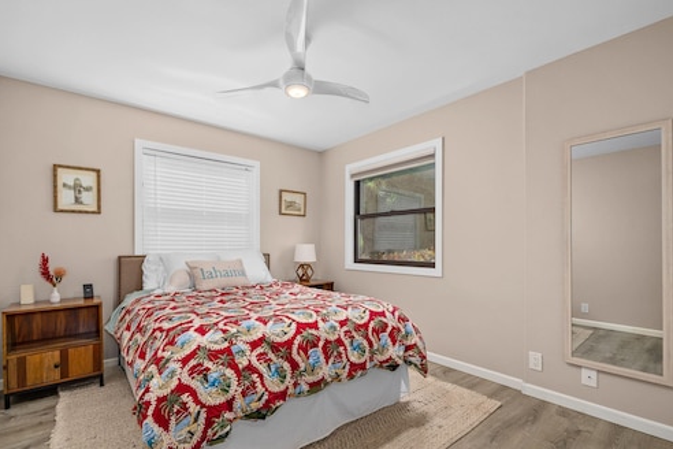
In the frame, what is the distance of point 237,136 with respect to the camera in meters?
4.16

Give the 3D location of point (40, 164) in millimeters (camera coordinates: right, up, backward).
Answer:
(-2568, 509, -2903)

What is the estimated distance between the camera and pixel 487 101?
3.15 meters

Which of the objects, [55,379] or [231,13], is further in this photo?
[55,379]

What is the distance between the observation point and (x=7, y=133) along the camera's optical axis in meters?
2.77

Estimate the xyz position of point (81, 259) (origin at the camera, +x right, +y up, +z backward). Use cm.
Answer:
(-233, -32, -304)

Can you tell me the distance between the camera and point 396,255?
13.4 ft

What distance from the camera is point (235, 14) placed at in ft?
6.89

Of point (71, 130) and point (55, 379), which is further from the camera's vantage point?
point (71, 130)

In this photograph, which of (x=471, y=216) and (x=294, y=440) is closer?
(x=294, y=440)

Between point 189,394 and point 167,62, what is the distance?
7.79 feet

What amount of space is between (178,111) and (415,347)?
3.19 meters

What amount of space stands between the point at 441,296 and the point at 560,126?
5.80ft

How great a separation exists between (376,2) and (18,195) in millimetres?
3169

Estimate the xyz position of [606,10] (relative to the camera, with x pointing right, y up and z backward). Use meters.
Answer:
(1.60, 1.27, -2.14)

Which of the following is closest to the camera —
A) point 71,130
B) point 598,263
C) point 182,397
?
point 182,397

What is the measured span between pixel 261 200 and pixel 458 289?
254 cm

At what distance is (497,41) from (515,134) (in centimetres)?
81

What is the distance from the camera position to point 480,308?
3.11 metres

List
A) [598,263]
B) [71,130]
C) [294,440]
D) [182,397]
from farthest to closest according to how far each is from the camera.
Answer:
[71,130], [598,263], [294,440], [182,397]

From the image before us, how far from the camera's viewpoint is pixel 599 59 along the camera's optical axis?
2481 mm

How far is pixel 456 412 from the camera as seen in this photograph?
2376 millimetres

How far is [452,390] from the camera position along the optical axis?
2731 millimetres
